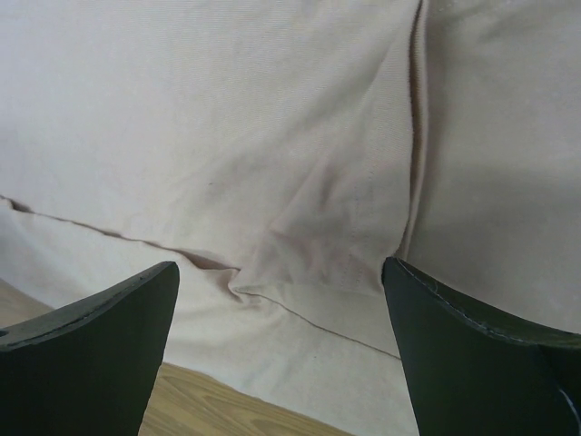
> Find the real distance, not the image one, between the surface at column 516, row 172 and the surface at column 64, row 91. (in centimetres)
27.5 centimetres
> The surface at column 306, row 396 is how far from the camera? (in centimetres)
I'd say 21.7 centimetres.
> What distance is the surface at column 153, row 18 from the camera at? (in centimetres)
I'd estimate 18.7 centimetres.
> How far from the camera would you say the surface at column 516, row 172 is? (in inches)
About 5.0 inches.
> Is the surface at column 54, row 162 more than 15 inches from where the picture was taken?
no
